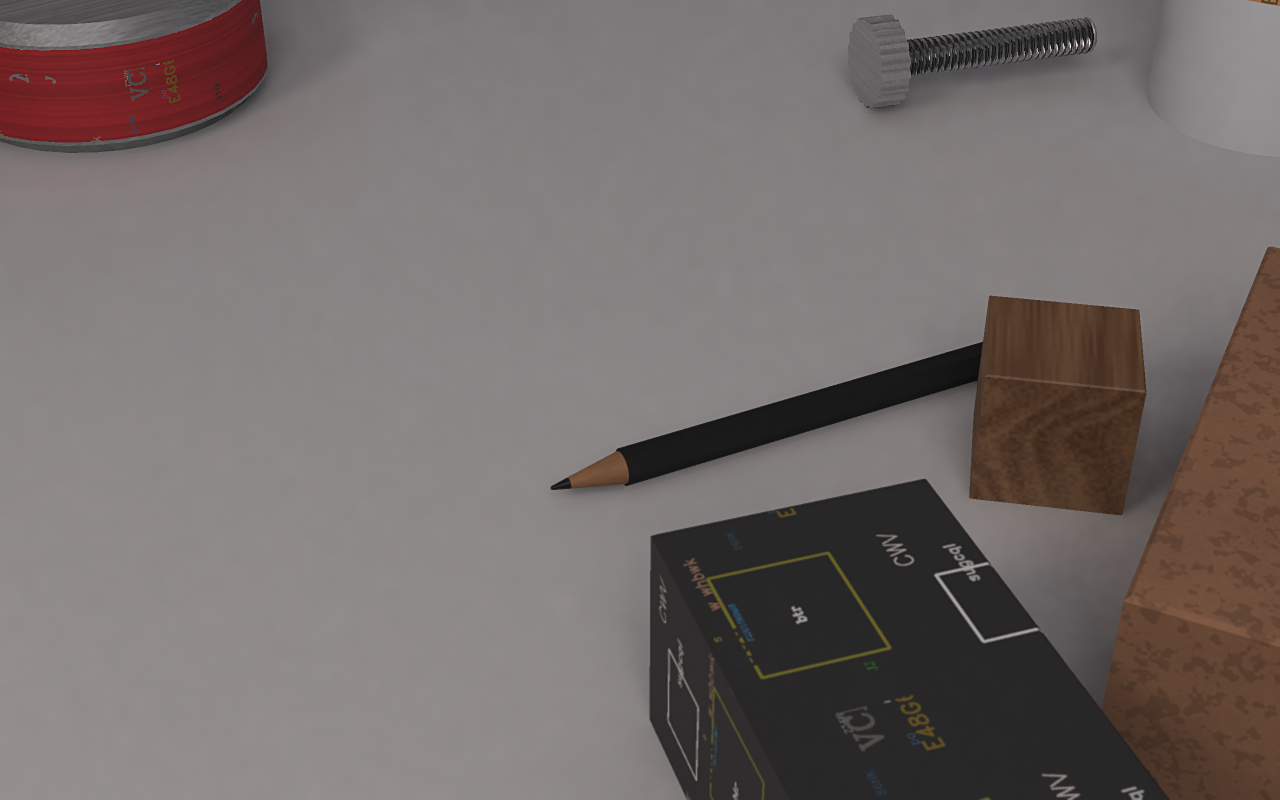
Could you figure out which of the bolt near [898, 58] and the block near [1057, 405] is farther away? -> The bolt lies farther out.
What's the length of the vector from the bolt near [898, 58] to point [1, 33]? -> About 226 mm apart.
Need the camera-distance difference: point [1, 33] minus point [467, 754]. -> The gap is 155 mm.
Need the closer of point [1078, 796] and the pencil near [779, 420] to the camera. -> Point [1078, 796], it seems.
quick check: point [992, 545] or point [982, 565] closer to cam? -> Point [982, 565] sits closer.
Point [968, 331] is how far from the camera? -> Around 390 mm.
